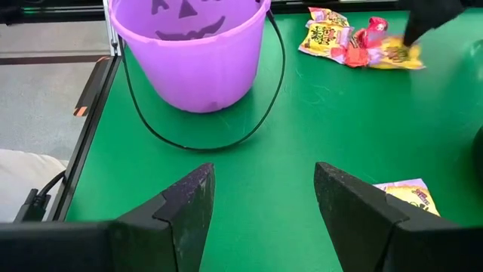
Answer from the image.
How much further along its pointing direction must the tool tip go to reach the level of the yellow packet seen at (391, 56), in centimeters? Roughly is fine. 30 cm.
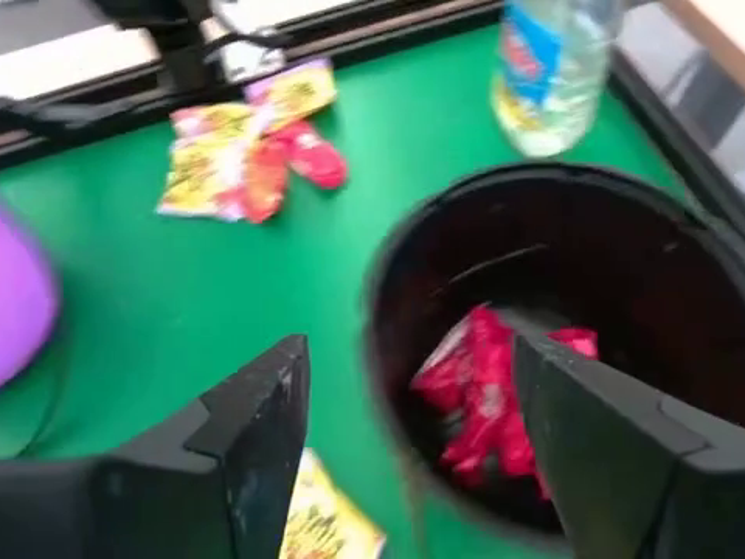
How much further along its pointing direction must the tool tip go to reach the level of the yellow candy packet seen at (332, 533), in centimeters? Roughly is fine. 13 cm.
